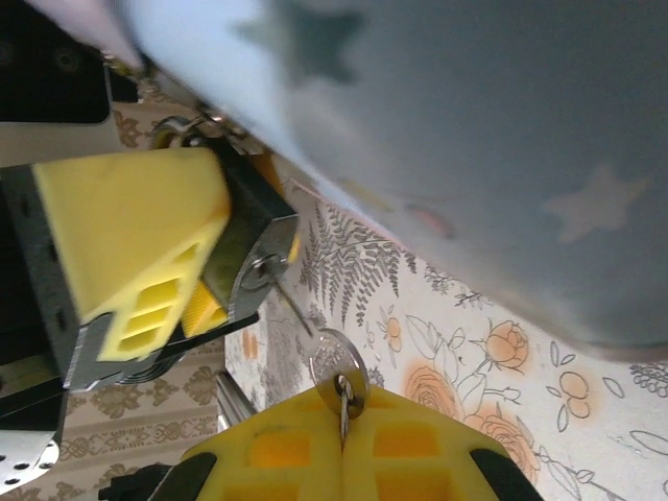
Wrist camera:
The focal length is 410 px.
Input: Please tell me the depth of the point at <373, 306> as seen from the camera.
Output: About 22.8 centimetres
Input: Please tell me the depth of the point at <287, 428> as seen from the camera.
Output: About 7.1 centimetres
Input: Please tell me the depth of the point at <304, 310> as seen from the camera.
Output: About 32.4 centimetres
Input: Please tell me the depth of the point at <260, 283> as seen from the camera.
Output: About 9.6 centimetres
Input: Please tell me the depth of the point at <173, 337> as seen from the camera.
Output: About 12.9 centimetres
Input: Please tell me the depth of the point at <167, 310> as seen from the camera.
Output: About 10.0 centimetres
